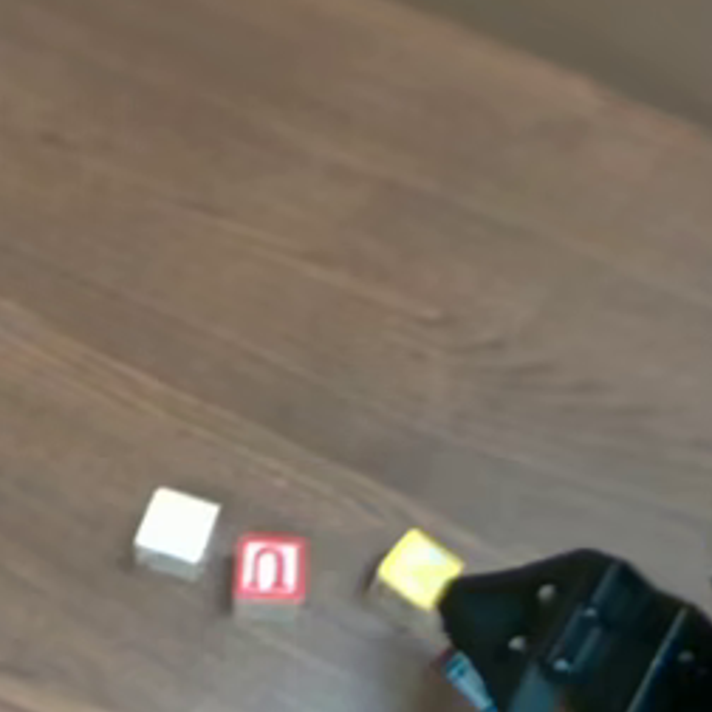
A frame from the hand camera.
> If I tell a helper to swap the yellow block at 416,549 with the red-marked cube at 272,555, in which direction would they carry the yellow block at 416,549 across the image, right or left?
a: right b: left
b
> Does moving the red-marked cube at 272,555 a short way to the right in the image take it farther from the yellow block at 416,549?
a: no b: yes
a
